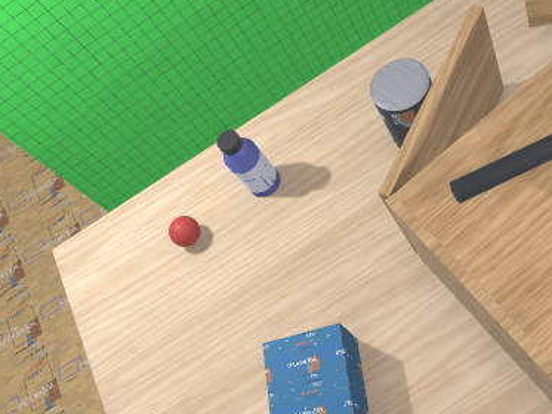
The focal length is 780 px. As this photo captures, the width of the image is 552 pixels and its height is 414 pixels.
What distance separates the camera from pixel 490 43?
916 millimetres

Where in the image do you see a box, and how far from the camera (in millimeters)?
(318, 407), 843 millimeters

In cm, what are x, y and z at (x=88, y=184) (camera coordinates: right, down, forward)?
(-34.6, -4.1, 148.6)

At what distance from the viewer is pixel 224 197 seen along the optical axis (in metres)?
1.11

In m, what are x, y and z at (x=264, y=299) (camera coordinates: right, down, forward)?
(-0.015, 0.120, 1.008)

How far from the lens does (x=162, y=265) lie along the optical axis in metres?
1.10

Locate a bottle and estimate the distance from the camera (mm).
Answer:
[249,164], 1013 mm

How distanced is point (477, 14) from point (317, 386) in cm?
45.1

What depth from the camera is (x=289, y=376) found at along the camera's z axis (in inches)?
34.40

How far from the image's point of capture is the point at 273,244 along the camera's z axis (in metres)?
1.04

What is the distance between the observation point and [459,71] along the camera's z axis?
0.86 metres

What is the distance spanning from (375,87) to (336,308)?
273mm

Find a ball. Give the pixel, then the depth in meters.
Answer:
[184,231], 1.060 meters

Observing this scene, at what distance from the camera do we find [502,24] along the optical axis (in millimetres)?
1047

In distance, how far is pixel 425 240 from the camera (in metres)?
0.77
